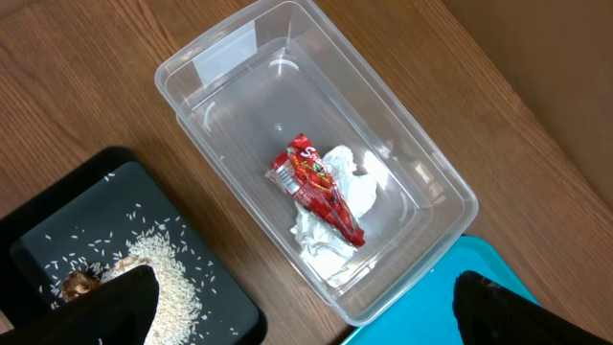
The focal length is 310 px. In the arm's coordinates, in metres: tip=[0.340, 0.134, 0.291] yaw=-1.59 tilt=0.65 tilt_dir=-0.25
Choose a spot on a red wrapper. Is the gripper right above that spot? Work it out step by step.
Red wrapper: at (301, 175)
Where the gripper would land: (265, 242)
Offset right in the image ≈ 0.034 m
Offset up in the image ≈ 0.074 m
Image right, in the arm's axes = (cos(yaw), sin(yaw)) = (cos(-1.59), sin(-1.59)) = (-0.019, -1.000)
Image up, in the arm's axes = (-sin(yaw), cos(yaw)) = (1.000, -0.019)
Move = offset right × image right + offset up × image up = 0.034 × (-0.019, -1.000) + 0.074 × (1.000, -0.019) = (0.073, -0.035) m
Goal = tip + move = (0.340, 0.134) + (0.073, -0.035) = (0.413, 0.099) m
Distance to move = √(0.073² + (-0.035)²) = 0.081 m
Lined up (within 0.02 m)? 0.081 ≥ 0.02, so no
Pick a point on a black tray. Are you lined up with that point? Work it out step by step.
Black tray: at (81, 209)
Where the gripper would land: (265, 242)
Offset right in the image ≈ -0.213 m
Offset up in the image ≈ 0.035 m
Image right, in the arm's axes = (cos(yaw), sin(yaw)) = (cos(-1.59), sin(-1.59)) = (-0.019, -1.000)
Image up, in the arm's axes = (-sin(yaw), cos(yaw)) = (1.000, -0.019)
Move = offset right × image right + offset up × image up = -0.213 × (-0.019, -1.000) + 0.035 × (1.000, -0.019) = (0.039, 0.212) m
Goal = tip + move = (0.340, 0.134) + (0.039, 0.212) = (0.379, 0.346) m
Distance to move = √(0.039² + 0.212²) = 0.216 m
Lined up (within 0.02 m)? 0.216 ≥ 0.02, so no
